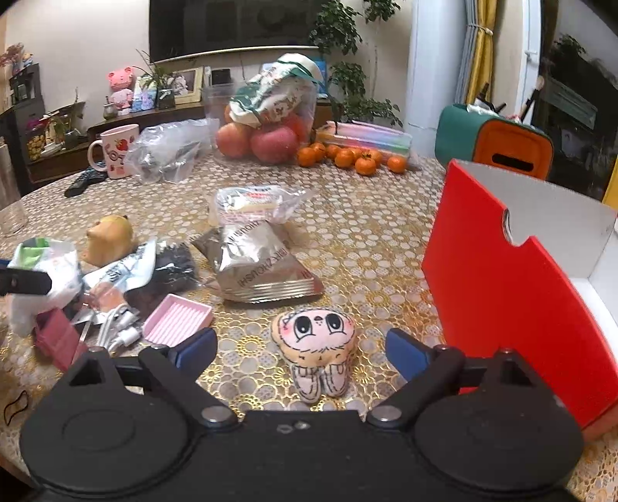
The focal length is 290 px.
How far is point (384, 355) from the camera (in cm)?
18.9
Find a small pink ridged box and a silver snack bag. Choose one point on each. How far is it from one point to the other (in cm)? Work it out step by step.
Small pink ridged box: at (177, 317), depth ≈ 20.7 cm
Silver snack bag: at (254, 267), depth ≈ 21.4 cm
Gap across the image ≈ 7.3 cm
Depth gap = 21.4 - 20.7 = 0.7 cm
Total distance = sqrt(gap across the image^2 + depth gap^2) = sqrt(7.3^2 + 0.7^2) = 7.3 cm
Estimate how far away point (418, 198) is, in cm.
40.1
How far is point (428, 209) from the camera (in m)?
0.375
